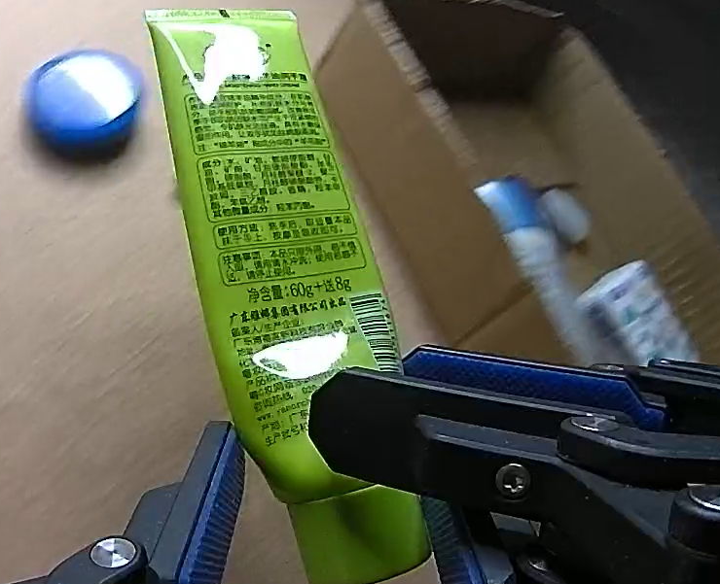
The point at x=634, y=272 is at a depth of 30.8 cm.
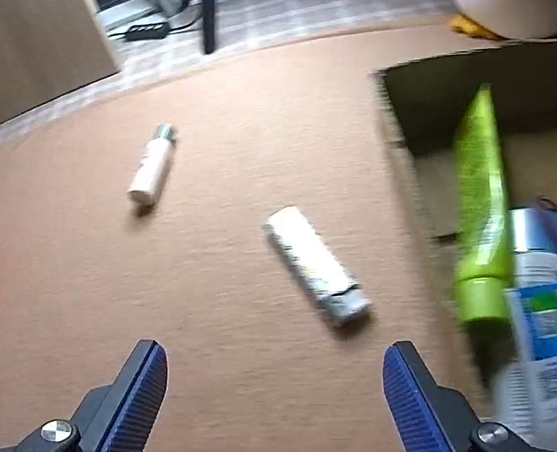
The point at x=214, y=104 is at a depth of 35.3 cm.
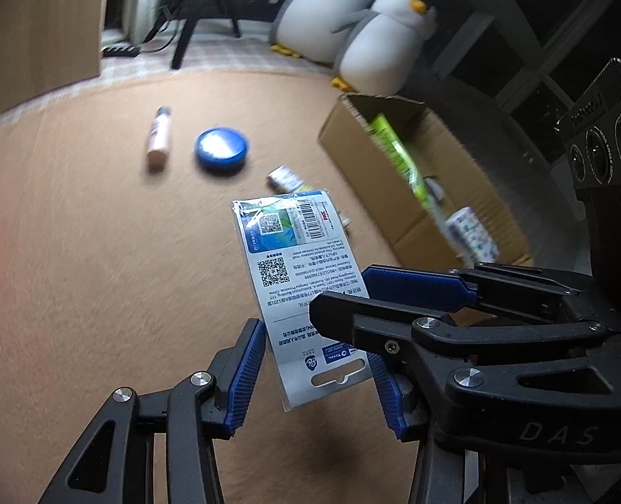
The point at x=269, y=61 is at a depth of 39.6 cm.
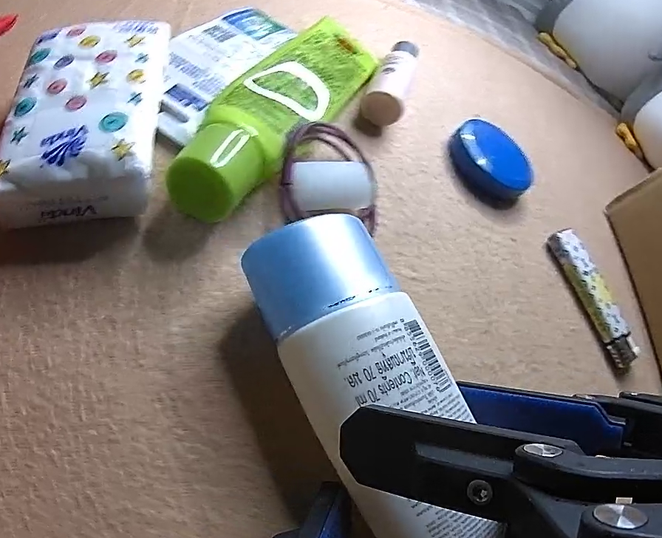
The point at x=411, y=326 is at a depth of 12.1 cm.
